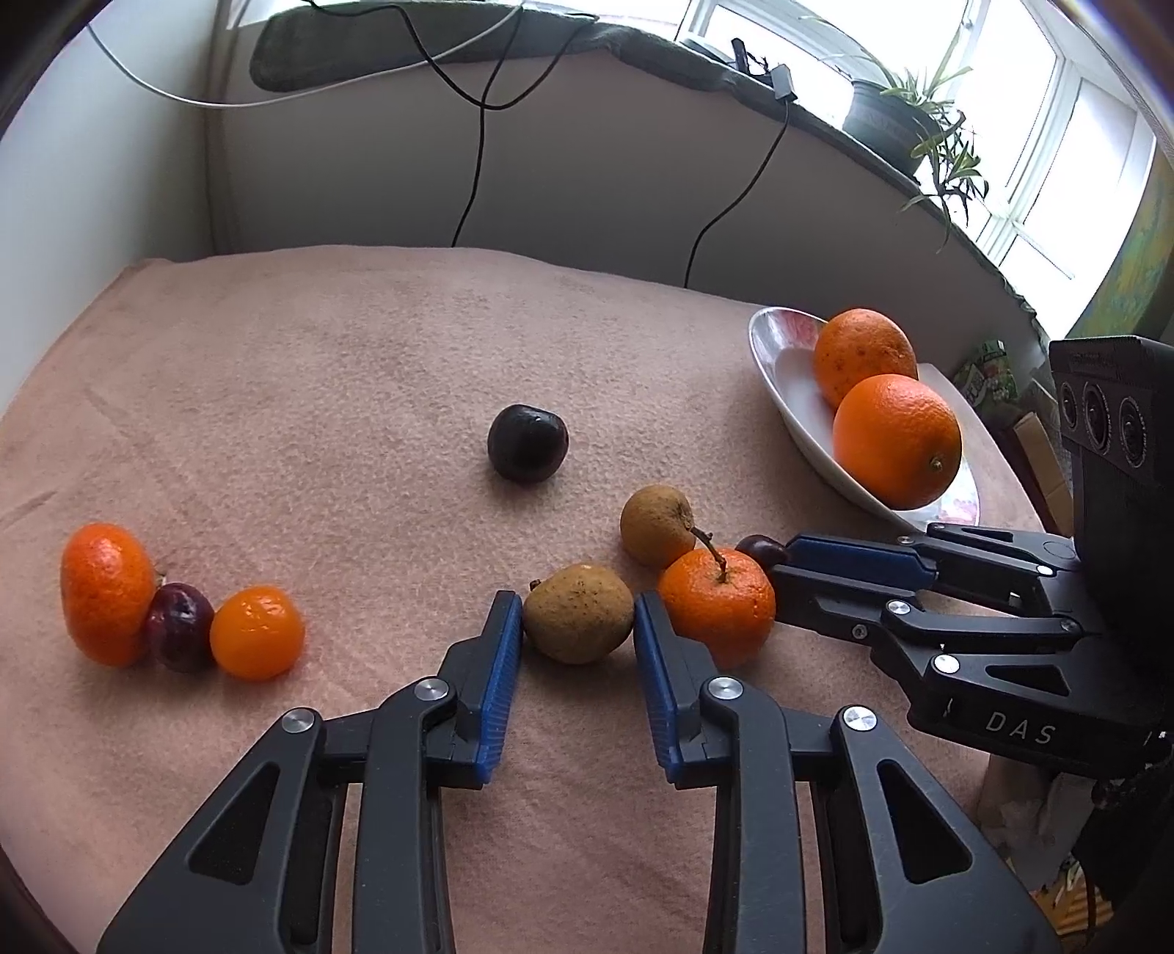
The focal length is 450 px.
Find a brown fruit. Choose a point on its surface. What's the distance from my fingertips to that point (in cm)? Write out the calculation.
Where the fingertips would meet: pixel (577, 605), depth ≈ 13.1 cm
Brown fruit: pixel (577, 614), depth ≈ 11.0 cm
Ahead = object depth − fingertip depth = 11.0 − 13.1 = -2.1 cm
Right of the fingertips ≈ 0.0 cm
Down from the fingertips ≈ -0.3 cm
Distance = √(ahead² + right² + down²) = √((-2.1)² + 0.0² + (-0.3)²) = 2.1 cm
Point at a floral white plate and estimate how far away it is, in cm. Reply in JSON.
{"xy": [784, 336], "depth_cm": 24.5}
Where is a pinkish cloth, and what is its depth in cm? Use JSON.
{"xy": [283, 419], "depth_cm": 14.5}
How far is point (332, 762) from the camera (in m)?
0.061
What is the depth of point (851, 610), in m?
0.112
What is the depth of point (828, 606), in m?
0.117
